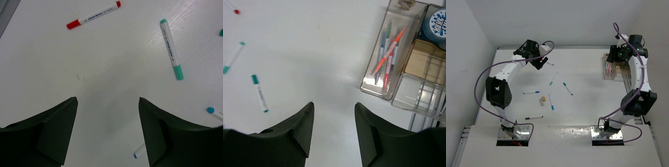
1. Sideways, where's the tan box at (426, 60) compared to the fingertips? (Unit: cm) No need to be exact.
Around 24 cm to the right.
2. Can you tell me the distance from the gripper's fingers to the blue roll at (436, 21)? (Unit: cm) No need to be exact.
About 29 cm.
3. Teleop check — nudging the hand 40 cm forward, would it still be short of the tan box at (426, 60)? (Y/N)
N.
